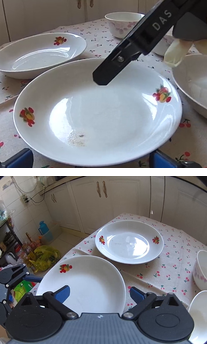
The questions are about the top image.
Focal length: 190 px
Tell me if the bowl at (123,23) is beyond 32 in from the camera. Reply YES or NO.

NO

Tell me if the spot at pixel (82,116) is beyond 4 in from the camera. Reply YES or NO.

YES

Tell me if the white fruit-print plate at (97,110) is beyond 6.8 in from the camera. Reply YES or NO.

YES

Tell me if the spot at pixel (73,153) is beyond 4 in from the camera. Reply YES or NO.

YES

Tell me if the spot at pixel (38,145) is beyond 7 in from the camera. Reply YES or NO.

NO

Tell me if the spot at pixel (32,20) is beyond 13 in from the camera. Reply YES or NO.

YES

